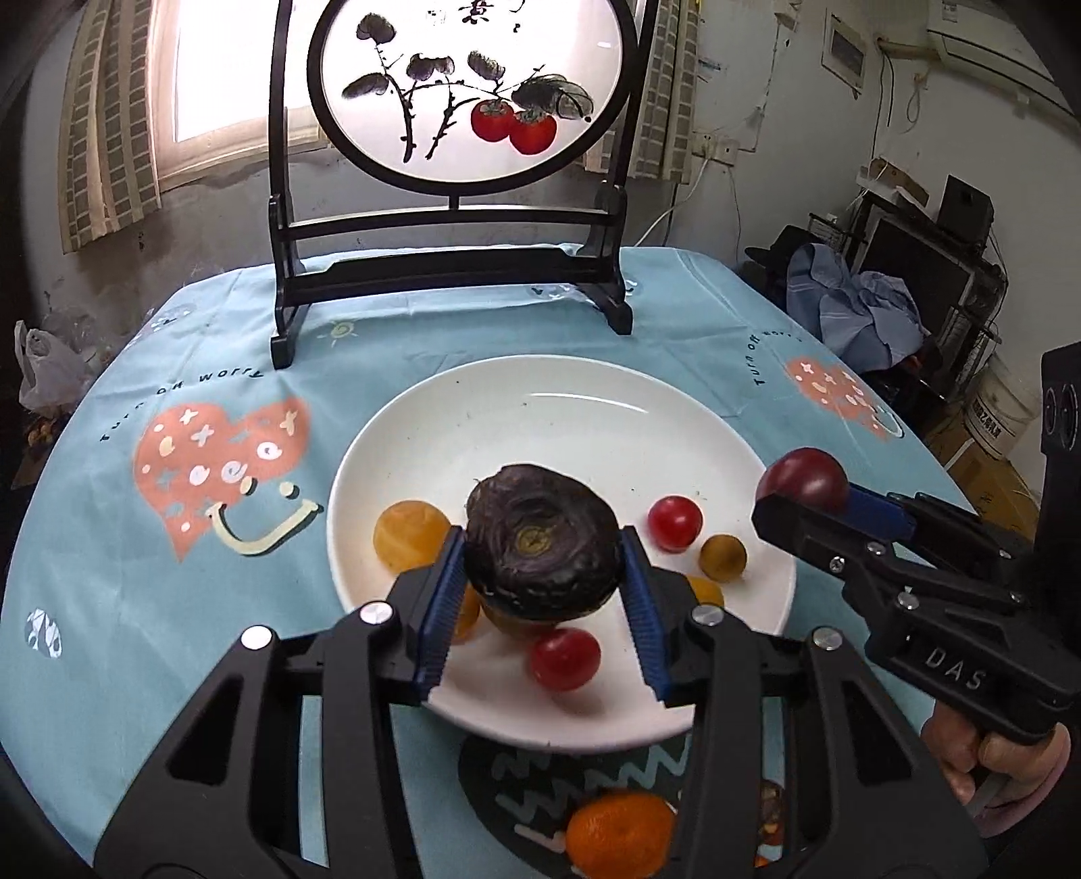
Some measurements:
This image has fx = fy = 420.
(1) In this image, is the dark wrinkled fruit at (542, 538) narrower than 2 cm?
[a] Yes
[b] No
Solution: b
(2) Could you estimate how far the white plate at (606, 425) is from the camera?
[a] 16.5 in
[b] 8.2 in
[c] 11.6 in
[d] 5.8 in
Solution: c
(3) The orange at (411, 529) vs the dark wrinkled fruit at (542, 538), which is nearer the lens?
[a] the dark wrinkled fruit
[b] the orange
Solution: a
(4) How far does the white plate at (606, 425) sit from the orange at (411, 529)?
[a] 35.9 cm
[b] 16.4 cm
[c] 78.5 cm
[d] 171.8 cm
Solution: b
